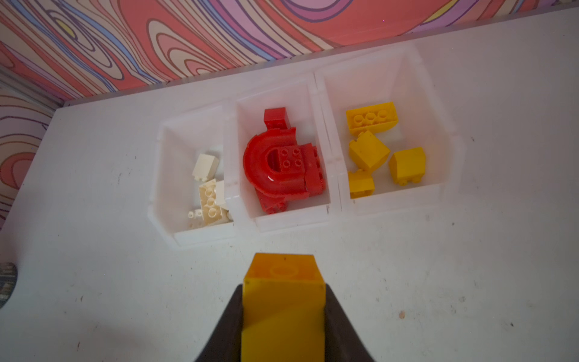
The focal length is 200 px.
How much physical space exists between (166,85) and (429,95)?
1.729ft

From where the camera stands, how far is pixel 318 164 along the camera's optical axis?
0.914ft

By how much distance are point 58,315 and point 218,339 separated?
0.484 metres

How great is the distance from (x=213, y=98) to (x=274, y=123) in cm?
18.8

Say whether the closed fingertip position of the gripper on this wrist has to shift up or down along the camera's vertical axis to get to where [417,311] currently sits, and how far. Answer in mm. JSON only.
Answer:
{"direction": "down", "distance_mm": 86}

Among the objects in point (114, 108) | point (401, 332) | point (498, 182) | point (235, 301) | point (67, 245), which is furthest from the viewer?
point (114, 108)

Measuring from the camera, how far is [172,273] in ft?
1.031

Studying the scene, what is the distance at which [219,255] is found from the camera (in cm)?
30.4

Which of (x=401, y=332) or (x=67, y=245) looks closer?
(x=401, y=332)

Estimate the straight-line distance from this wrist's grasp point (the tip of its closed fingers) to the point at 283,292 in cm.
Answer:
2.2

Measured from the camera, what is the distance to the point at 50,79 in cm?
51.8

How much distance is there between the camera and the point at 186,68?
465 millimetres

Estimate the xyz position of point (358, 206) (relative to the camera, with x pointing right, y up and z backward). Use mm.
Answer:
(93, -28, -234)

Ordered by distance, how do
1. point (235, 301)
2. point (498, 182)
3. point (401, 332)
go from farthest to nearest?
point (498, 182)
point (401, 332)
point (235, 301)

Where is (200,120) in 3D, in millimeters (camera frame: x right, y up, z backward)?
(-117, 85, -308)

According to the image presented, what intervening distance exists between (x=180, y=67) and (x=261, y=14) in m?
0.225

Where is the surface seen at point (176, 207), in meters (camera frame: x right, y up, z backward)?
(-0.151, -0.037, -0.302)

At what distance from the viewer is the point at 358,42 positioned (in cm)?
38.3

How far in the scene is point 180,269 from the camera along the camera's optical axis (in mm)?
313

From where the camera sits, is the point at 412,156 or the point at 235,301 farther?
the point at 412,156

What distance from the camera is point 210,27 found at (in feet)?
1.252

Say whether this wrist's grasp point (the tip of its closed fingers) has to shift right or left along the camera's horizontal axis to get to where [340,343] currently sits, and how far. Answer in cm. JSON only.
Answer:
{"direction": "right", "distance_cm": 2.0}

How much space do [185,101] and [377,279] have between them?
1.499 feet

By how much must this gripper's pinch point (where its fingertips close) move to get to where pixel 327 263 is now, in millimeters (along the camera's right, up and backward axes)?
(65, -51, -168)

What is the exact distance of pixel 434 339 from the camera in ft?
0.700

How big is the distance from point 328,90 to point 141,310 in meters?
0.412

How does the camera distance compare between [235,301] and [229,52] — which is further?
[229,52]
